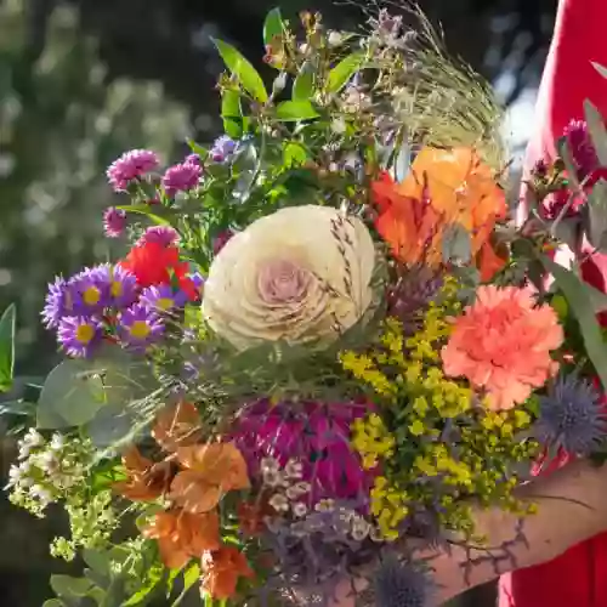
For a 2.2 cm opening, is the small white flower cluster seen at (46, 470) narrow enough? True or false?
False.

For a 20 cm opening, is the pink carnation seen at (504, 345) narrow enough? True or false?
True.

Measure longest side of the magenta flower seen at (307, 444). Roughly is fine.
8 cm.

What's your best estimate of how long the purple flower cluster seen at (107, 310) is? Roughly is fine.
8 cm.

What distance separates the small white flower cluster seen at (46, 470) from the magenta flower seen at (307, 444)? Roughly is fine.
16 cm.

